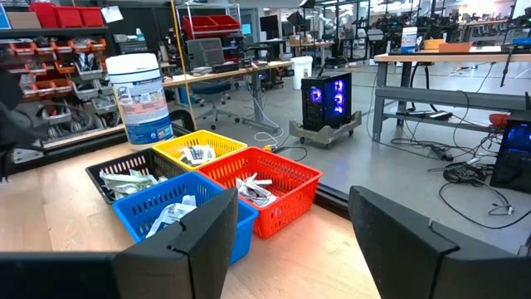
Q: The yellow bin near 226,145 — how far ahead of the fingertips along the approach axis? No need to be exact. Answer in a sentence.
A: In the pointing direction, the distance still to close between the jaws and the yellow bin near 226,145 is 39 cm.
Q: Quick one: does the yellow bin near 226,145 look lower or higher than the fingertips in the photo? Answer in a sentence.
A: In the photo, the yellow bin near 226,145 appears higher than the fingertips.
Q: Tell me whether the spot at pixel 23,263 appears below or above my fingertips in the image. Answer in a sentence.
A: The spot at pixel 23,263 appears below the fingertips in the image.
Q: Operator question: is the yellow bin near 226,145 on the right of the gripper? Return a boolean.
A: False
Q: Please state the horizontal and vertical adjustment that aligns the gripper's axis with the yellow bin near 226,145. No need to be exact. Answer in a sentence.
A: In gripper coordinates, pointing the fingers straight at the yellow bin near 226,145 calls for a shift of 9 cm left and 12 cm down.
